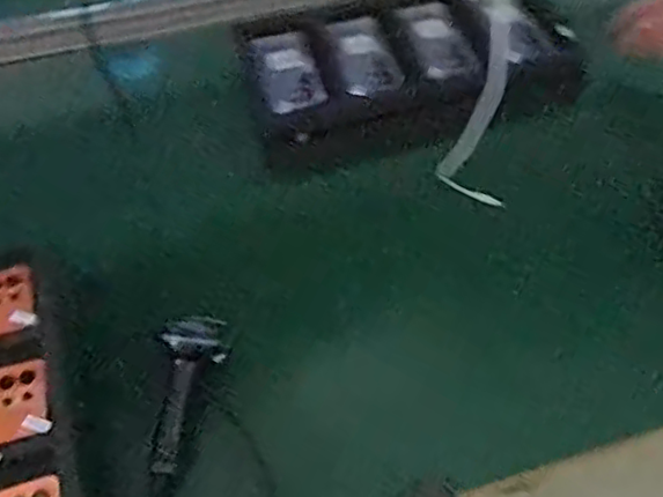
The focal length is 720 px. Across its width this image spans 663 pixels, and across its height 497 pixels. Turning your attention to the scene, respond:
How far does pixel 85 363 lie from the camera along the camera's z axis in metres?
0.78

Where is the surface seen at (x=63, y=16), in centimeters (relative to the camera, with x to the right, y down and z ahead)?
(-44.7, -38.9, 117.8)

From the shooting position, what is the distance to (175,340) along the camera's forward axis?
0.81 m

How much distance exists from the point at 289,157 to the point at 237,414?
346 mm

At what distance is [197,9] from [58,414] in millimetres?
705

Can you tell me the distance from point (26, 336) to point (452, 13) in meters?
0.78

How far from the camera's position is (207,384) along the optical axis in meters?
0.83

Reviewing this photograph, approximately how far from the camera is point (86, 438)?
0.75 metres

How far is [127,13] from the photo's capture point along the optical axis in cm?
117.0

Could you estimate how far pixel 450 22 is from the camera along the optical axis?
112.2cm

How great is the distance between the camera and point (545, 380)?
928 mm

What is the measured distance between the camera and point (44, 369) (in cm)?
77.9

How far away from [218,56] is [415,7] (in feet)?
1.08

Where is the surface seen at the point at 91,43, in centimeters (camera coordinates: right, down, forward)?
(-38.5, -33.4, 114.2)

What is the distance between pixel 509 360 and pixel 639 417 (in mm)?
164

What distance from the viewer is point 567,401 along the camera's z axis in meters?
0.91

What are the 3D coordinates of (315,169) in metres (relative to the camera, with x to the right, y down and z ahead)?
(-0.022, -0.112, 0.988)
